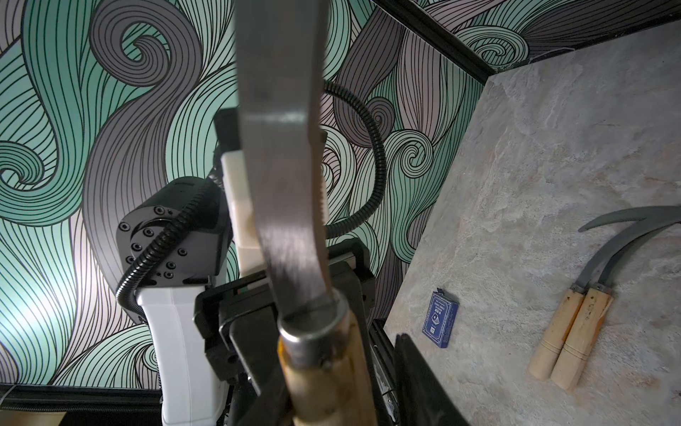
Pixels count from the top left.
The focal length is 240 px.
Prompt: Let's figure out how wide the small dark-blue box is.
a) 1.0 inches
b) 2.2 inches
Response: b) 2.2 inches

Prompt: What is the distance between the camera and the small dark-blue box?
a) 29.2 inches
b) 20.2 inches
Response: b) 20.2 inches

